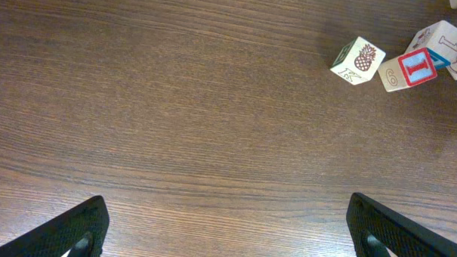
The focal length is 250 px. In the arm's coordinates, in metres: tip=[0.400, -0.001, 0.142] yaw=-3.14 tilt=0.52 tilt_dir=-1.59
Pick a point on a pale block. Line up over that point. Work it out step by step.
Pale block: at (441, 37)
Going straight down, the gripper lands at: (226, 164)
Gap right in the image: about 0.197 m
Gap up in the image: about 0.123 m
Image right, in the arm's axes = (cos(yaw), sin(yaw)) = (cos(-3.14), sin(-3.14)) = (-1.000, -0.002)
Image up, in the arm's axes = (-sin(yaw), cos(yaw)) = (0.002, -1.000)
Move = gap right * image right + gap up * image up = 0.197 * (-1.000, -0.002) + 0.123 * (0.002, -1.000) = (-0.197, -0.123) m
New position = tip + move = (0.400, -0.001) + (-0.197, -0.123) = (0.203, -0.124) m
Length of the move = sqrt((-0.197)^2 + (-0.123)^2) = 0.232 m
Lined up to begin with (within 0.02 m)? 0.232 >= 0.02, so no
